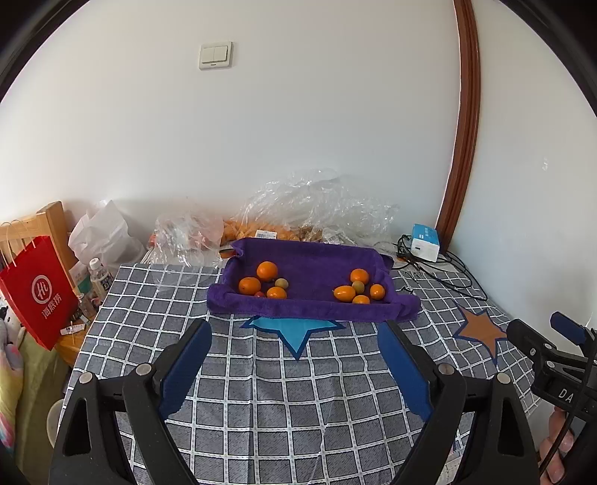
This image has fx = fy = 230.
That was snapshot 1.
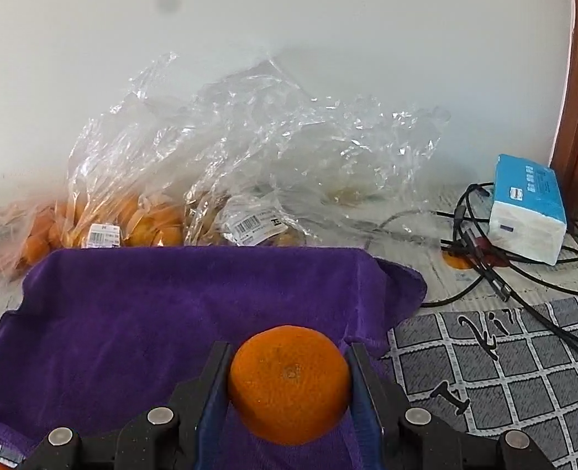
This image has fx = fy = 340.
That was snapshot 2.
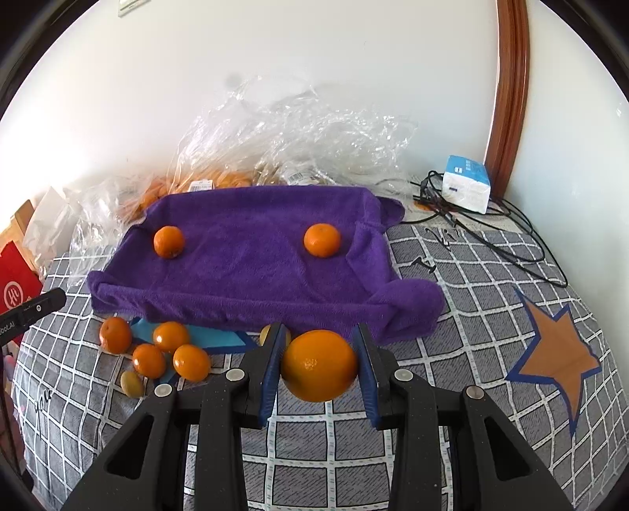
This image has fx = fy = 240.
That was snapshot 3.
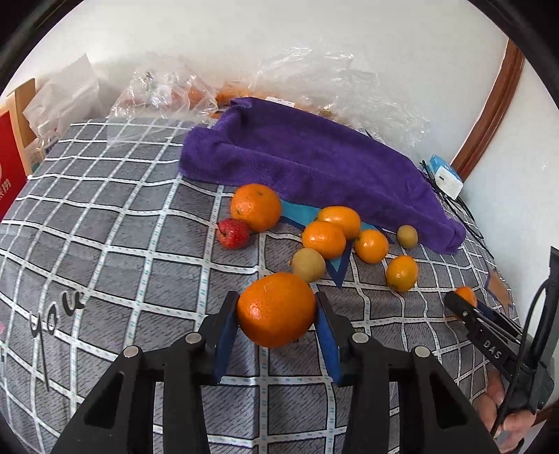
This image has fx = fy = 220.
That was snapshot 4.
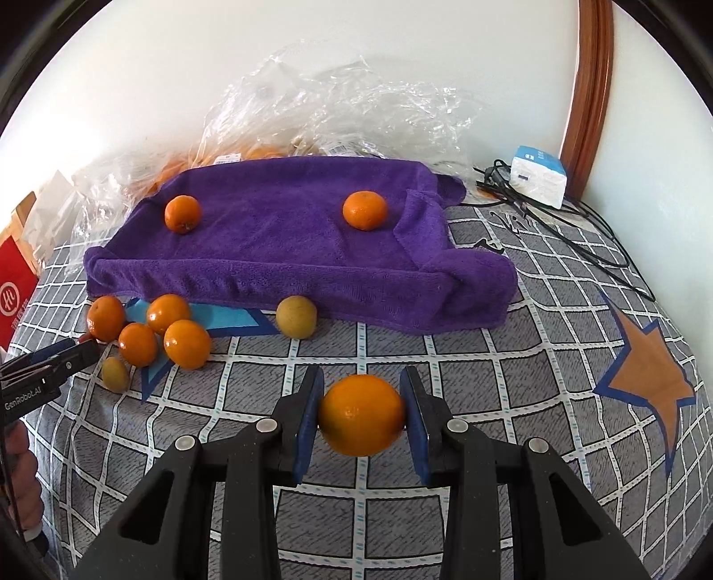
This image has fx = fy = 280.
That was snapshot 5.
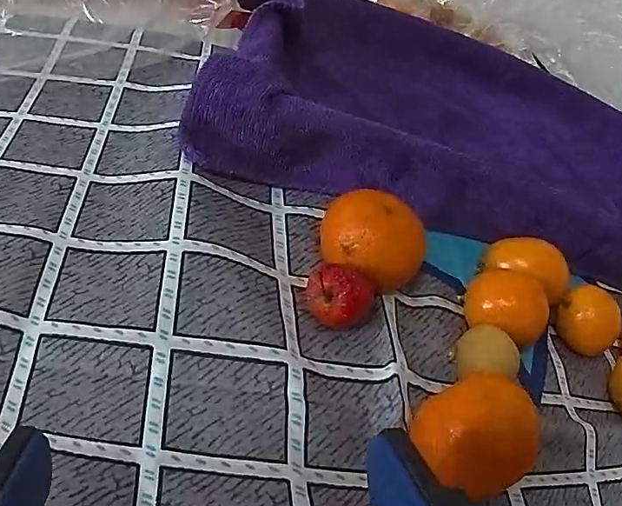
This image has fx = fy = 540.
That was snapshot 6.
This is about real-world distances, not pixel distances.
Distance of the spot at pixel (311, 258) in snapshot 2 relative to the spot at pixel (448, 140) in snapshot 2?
About 10.5 in
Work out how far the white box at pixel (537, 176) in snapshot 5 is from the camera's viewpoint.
About 12.0 in
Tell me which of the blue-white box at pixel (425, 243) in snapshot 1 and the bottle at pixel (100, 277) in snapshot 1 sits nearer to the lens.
The bottle
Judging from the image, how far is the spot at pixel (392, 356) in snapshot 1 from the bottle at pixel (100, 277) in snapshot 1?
About 24.3 in
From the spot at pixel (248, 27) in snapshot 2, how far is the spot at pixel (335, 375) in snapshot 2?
About 14.2 in
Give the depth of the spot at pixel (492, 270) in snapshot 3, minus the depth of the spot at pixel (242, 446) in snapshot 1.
2.0 in
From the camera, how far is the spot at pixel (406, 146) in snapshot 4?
About 16.6 in
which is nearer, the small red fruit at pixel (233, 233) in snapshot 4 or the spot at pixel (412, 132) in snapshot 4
The small red fruit at pixel (233, 233) in snapshot 4
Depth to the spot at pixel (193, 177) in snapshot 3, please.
About 15.0 in
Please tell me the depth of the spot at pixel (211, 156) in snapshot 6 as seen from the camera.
About 8.7 in
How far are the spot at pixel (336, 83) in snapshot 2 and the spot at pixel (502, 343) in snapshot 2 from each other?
About 12.3 in
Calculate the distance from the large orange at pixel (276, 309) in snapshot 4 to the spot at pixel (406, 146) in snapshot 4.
About 20.9 in
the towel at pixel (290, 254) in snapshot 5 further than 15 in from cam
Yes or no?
No
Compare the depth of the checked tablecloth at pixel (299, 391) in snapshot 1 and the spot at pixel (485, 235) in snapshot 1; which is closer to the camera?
The checked tablecloth at pixel (299, 391) in snapshot 1
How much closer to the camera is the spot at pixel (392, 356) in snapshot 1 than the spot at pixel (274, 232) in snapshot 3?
8.2 in
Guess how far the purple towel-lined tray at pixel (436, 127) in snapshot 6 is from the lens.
About 12.6 in
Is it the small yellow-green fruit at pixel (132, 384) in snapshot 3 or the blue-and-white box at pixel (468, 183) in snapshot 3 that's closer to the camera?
The small yellow-green fruit
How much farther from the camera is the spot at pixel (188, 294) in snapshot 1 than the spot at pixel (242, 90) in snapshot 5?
4.9 in
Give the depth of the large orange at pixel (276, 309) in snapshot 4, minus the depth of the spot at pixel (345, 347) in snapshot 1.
-9.9 in
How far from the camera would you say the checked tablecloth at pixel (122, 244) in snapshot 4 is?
About 5.2 in
